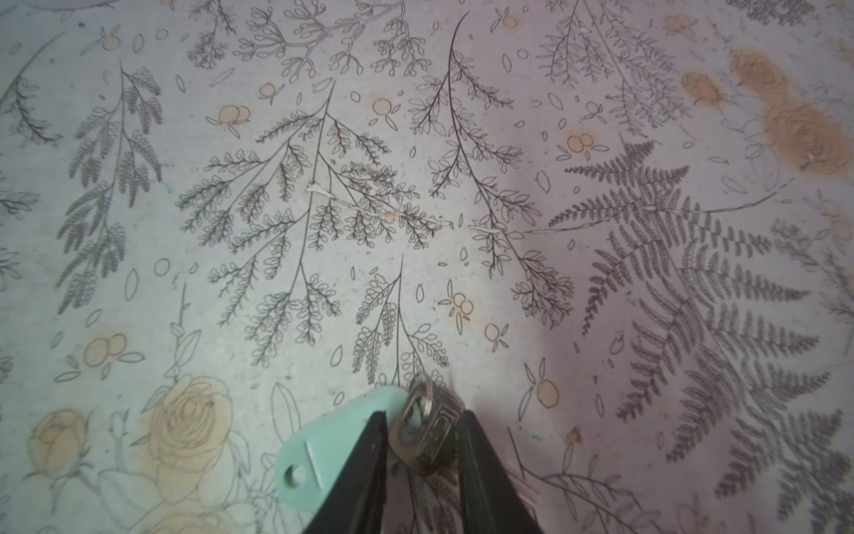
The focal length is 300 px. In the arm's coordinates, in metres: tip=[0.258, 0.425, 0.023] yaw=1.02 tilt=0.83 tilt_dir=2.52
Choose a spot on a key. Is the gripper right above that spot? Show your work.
Key: pixel (429, 439)
Spot straight below the gripper: (418, 429)
Gap right in the picture ≈ 0.004 m
Gap up in the picture ≈ -0.002 m
Picture right, in the arm's axes = (cos(yaw), sin(yaw)) = (cos(1.02), sin(1.02)) = (0.523, 0.852)
Picture up, in the arm's axes = (-sin(yaw), cos(yaw)) = (-0.852, 0.523)
Move = gap right * picture right + gap up * picture up = 0.004 * (0.523, 0.852) + (-0.002) * (-0.852, 0.523) = (0.004, 0.002) m
Target = tip + move = (0.258, 0.425) + (0.004, 0.002) = (0.262, 0.427) m
Distance to move = sqrt(0.004^2 + 0.002^2) = 0.004 m
Lined up (within 0.02 m)? 0.004 < 0.02, so yes
